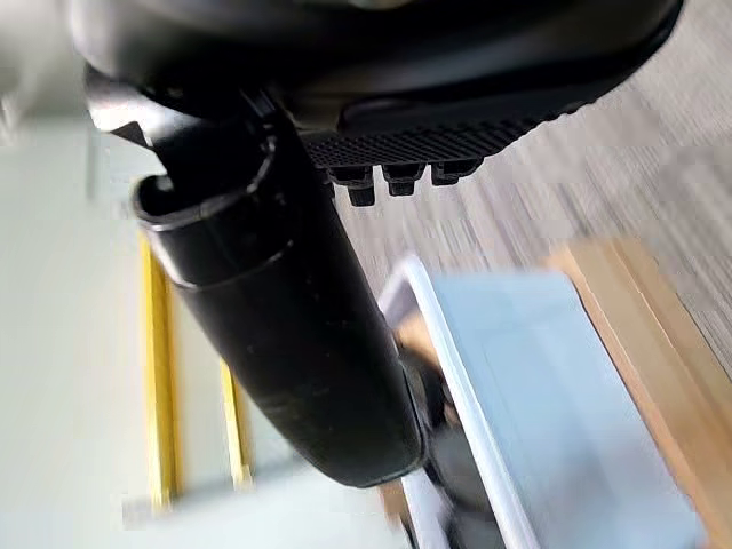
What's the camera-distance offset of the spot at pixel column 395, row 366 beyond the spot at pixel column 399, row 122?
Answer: by 2.1 centimeters
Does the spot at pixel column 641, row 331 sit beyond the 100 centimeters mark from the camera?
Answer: No.
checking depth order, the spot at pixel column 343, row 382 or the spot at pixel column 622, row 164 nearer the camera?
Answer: Should be the spot at pixel column 343, row 382.
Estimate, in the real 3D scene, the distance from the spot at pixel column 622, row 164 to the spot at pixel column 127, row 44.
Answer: Best guess: 80.0 centimeters.
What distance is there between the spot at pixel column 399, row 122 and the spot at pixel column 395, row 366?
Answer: 5.4 centimeters or so.
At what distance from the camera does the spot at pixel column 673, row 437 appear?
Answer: Looks like 49.1 centimeters.
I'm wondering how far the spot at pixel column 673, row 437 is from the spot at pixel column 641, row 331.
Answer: They're about 16.5 centimeters apart.
